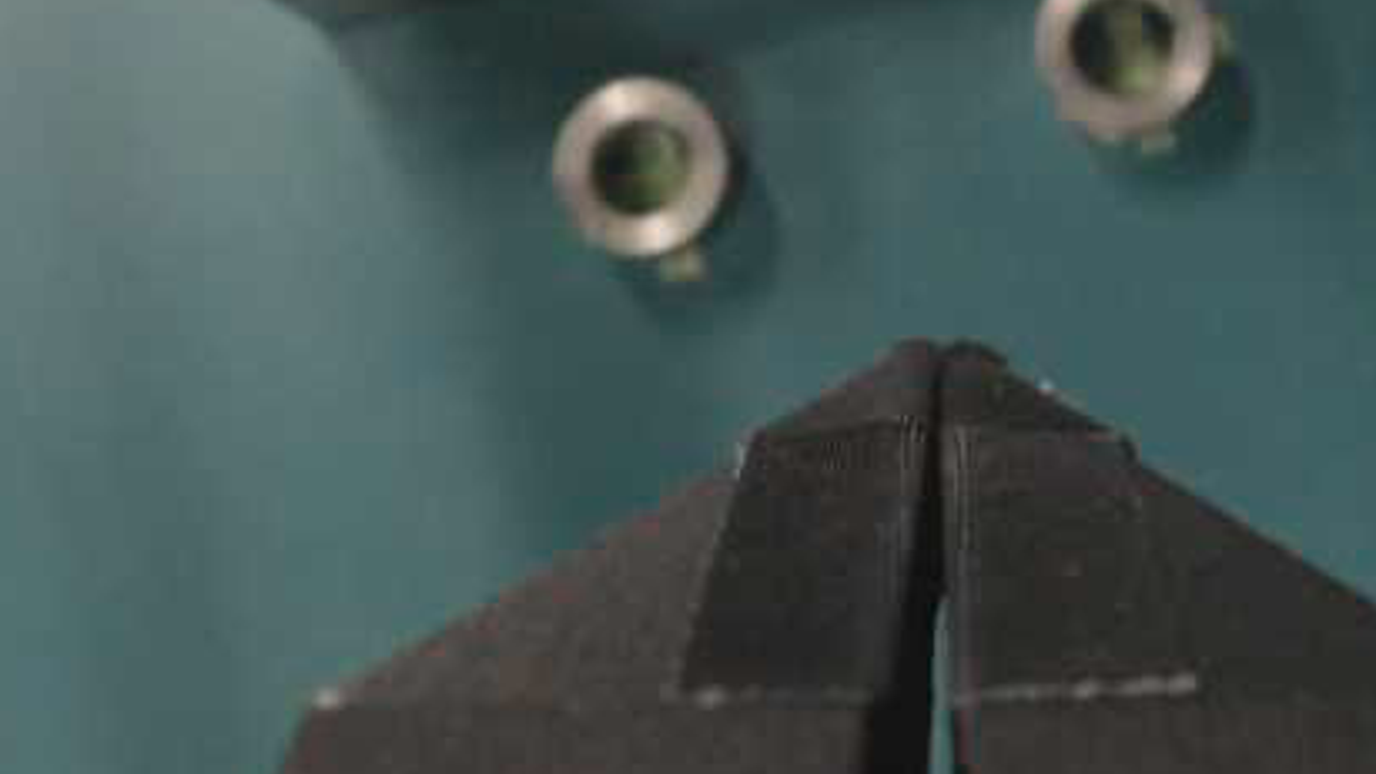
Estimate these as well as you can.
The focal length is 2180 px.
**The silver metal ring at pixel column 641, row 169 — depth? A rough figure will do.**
319 millimetres

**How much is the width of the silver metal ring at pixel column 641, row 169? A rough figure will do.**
24 millimetres

